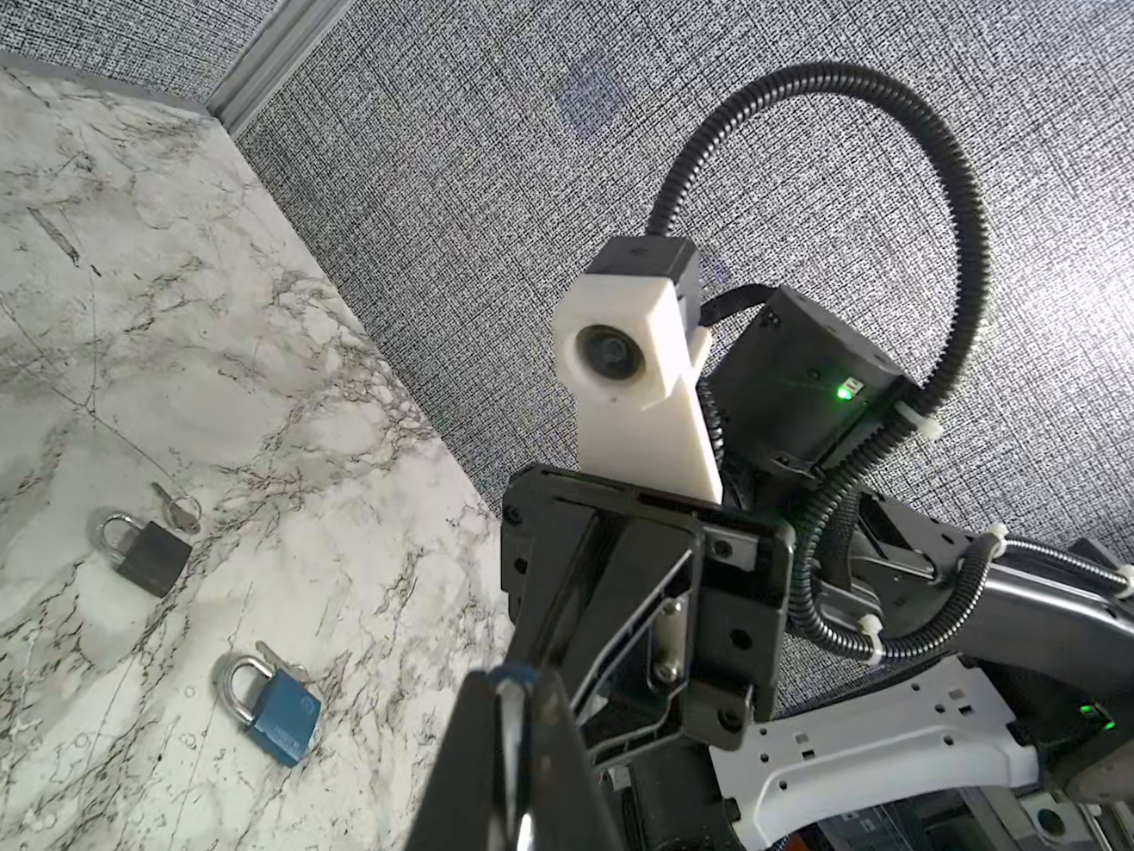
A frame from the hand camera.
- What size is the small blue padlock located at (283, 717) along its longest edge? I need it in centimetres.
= 6
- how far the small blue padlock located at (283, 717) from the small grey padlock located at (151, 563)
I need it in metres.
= 0.11
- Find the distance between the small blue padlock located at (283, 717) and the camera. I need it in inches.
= 13
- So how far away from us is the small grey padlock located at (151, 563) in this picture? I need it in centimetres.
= 32
